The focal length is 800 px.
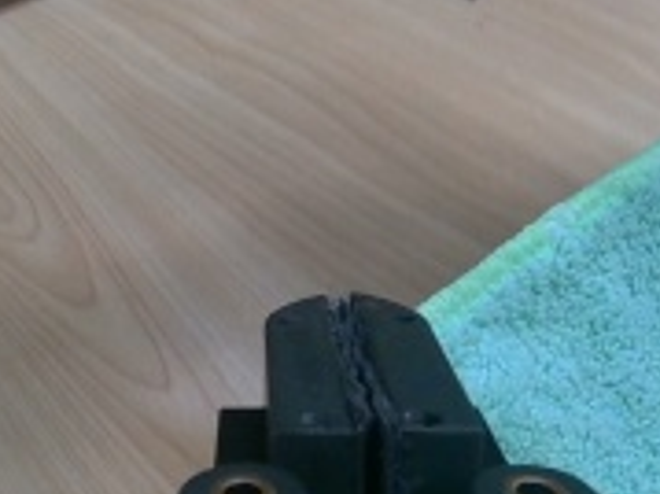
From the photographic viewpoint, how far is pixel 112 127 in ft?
0.96

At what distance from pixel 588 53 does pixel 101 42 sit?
0.654ft

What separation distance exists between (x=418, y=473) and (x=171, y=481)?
12.3cm

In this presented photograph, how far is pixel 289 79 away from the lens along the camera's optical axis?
319 millimetres

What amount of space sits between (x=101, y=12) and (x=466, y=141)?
0.18 metres

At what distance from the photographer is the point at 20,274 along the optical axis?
0.23 meters

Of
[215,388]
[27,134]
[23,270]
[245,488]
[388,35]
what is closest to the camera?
[245,488]

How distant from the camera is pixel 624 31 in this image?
0.35 meters

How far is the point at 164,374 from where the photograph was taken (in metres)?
0.21

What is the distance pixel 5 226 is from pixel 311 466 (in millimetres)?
205

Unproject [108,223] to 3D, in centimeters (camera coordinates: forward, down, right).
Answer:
(25.4, -0.7, -7.1)

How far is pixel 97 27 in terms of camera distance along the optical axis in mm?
351

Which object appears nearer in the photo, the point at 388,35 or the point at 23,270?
the point at 23,270

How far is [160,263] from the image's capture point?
0.24m

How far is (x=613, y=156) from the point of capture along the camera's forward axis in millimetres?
283

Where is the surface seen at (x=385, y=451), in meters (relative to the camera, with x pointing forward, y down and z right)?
(0.077, 0.020, 0.005)

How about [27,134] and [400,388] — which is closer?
[400,388]

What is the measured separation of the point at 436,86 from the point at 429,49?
29 millimetres

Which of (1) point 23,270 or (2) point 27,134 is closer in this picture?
(1) point 23,270

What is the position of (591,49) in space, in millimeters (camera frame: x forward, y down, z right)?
(338, -78, 104)

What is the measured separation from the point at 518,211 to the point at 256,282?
0.09 meters

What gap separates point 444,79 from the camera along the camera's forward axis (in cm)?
32.0

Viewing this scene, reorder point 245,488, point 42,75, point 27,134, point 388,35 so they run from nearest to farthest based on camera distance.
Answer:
point 245,488 < point 27,134 < point 42,75 < point 388,35
